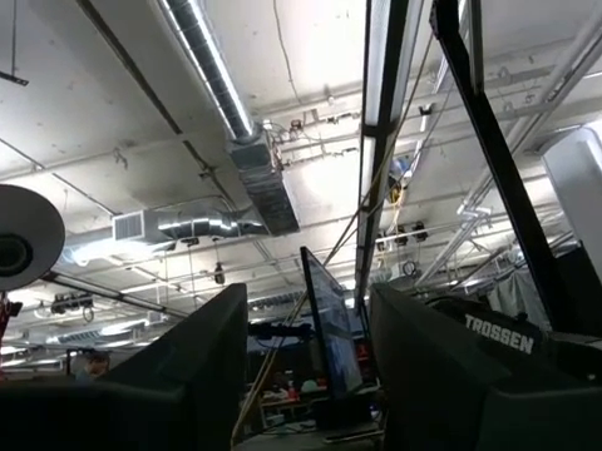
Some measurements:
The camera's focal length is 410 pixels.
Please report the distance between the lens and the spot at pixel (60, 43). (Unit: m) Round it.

2.02 meters

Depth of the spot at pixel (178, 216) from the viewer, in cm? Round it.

354 centimeters

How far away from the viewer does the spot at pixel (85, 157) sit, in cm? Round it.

284 centimeters

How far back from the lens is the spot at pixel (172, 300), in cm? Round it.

523 centimeters

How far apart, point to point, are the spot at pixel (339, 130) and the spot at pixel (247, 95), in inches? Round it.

32 inches

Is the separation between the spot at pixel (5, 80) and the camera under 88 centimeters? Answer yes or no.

no

